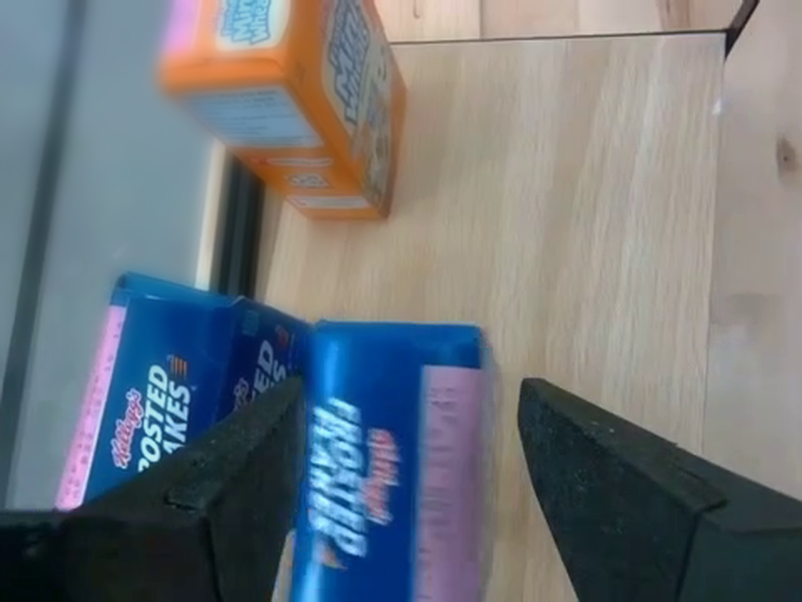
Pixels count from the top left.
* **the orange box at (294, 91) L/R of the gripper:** left
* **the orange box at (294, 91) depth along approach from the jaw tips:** 7.1 cm
